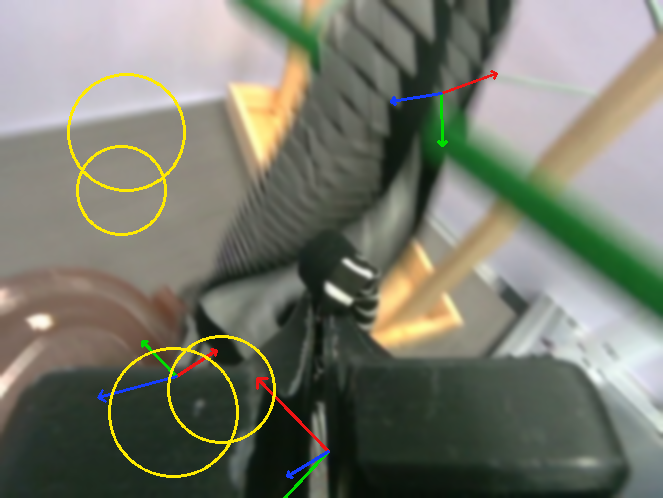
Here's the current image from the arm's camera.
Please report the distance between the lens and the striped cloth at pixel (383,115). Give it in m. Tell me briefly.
Looks like 0.142 m.
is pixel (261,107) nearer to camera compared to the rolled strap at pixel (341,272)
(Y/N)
N
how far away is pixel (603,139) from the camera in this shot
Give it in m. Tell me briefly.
Roughly 0.318 m from the viewpoint.
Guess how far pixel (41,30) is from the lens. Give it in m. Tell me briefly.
Depth: 0.551 m.
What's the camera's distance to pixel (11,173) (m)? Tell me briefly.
About 0.571 m.
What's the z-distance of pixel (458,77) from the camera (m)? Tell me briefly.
Maybe 0.134 m.
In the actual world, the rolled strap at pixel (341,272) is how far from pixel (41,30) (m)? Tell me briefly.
Close to 0.658 m.
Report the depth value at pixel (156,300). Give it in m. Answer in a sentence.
I'd estimate 0.449 m.
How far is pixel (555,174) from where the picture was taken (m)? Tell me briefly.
Approximately 0.340 m.
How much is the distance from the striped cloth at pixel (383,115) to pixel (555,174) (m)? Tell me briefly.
About 0.261 m.
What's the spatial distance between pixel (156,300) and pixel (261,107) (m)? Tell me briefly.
approx 0.535 m
